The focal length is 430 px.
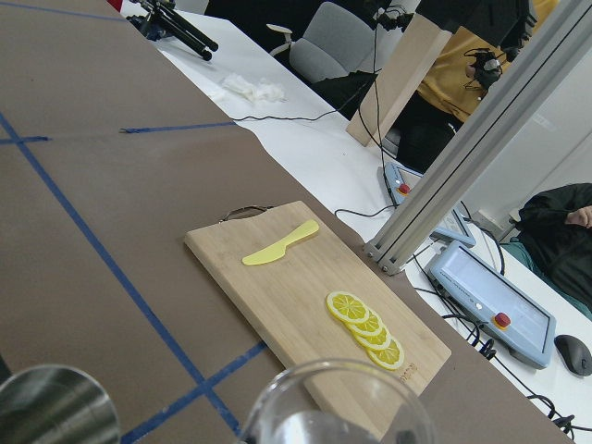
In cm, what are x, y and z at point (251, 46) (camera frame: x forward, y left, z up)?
(157.7, 17.0, 64.1)

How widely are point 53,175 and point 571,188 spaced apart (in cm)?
199.5

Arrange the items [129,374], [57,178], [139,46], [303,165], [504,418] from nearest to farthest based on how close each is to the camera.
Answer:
[129,374], [57,178], [504,418], [139,46], [303,165]

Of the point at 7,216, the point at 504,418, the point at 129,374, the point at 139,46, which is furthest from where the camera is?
the point at 139,46

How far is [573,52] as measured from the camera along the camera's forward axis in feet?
1.592

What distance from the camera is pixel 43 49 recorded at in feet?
2.403

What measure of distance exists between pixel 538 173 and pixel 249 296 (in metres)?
2.192

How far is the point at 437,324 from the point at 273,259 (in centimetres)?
28.4

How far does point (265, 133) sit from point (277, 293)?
66.3cm

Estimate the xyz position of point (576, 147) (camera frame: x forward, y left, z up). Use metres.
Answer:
(2.107, -1.381, 0.361)

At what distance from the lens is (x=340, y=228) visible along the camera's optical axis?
727mm

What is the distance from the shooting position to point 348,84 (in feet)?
5.174

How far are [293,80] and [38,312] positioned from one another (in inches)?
50.67

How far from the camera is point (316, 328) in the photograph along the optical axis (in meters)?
0.519

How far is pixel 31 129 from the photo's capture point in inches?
22.71

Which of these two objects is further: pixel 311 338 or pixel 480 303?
pixel 480 303

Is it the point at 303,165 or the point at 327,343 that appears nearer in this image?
the point at 327,343

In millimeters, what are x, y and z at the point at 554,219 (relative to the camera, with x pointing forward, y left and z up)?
(1814, -1093, 3)

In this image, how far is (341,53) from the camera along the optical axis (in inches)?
94.47

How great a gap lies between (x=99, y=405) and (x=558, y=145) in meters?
2.450

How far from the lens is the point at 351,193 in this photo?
42.69 inches

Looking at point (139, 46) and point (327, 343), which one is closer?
point (327, 343)

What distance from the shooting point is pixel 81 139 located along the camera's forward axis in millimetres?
608
